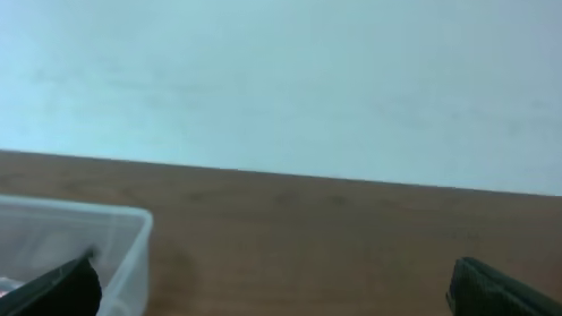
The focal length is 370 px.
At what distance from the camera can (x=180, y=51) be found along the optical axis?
0.57m

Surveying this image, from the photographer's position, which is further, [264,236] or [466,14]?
[466,14]

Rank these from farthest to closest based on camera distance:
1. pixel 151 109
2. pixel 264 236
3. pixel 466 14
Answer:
pixel 151 109
pixel 466 14
pixel 264 236

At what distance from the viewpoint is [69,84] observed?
59.3 cm

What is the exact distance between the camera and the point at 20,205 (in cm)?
33.8

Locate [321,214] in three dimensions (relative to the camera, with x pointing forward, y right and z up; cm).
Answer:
(54.6, 5.9, -8.3)

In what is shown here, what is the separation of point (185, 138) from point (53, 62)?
0.792 feet

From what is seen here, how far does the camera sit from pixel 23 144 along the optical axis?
0.64m

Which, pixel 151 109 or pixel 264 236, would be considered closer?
pixel 264 236

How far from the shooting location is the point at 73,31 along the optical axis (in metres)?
0.56

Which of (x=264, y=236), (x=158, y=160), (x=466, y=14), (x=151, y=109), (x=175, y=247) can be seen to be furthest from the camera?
(x=158, y=160)

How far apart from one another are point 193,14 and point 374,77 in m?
0.30

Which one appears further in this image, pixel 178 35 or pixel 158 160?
pixel 158 160

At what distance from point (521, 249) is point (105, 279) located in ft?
1.72

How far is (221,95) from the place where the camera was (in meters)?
0.60

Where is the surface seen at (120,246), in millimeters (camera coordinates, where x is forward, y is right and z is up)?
(352, -155, -86)

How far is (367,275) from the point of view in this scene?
0.43 m

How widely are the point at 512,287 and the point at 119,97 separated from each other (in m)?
0.62

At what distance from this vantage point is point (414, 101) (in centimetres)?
59.9

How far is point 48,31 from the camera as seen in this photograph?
559 millimetres

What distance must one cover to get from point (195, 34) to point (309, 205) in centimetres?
31.5

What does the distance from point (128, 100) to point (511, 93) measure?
62.3 centimetres

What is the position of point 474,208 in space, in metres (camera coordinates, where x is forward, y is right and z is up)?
(0.599, 0.311, -0.082)
